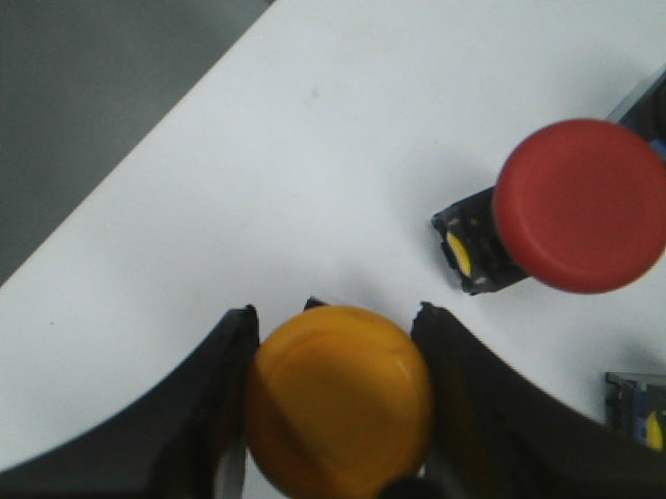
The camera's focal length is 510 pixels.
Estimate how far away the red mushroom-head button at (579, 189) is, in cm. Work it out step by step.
Physical size ≈ 3.8 cm
Opposite edges: (579, 119), (579, 292)
Apparent size = 292 - 119 = 173 px
Depth = focal length × physical size / apparent size = 510 × 3.8 / 173 = 11.2 cm
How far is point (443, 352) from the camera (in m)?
0.104
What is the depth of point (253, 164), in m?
0.190
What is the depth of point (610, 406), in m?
0.174
